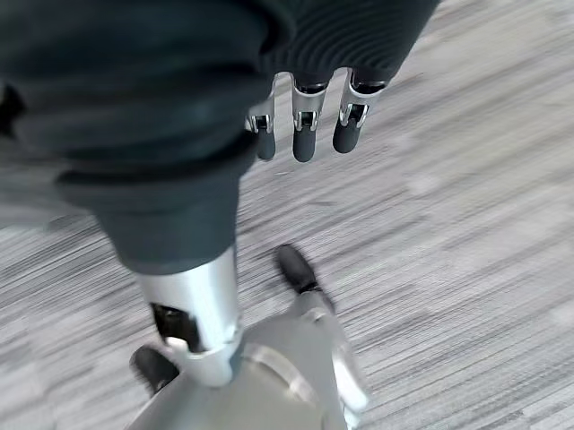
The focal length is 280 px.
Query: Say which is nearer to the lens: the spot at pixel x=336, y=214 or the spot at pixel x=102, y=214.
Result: spot at pixel x=102, y=214
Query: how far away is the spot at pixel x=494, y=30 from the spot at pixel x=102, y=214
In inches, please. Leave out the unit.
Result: 33.8
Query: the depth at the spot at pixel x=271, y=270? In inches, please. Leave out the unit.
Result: 23.3
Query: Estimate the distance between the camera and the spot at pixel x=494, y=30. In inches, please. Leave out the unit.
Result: 23.7
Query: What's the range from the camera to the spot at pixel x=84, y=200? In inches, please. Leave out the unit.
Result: 2.7
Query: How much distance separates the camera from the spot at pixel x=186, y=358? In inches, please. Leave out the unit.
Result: 3.2
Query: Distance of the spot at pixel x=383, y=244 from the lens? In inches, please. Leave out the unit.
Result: 22.9
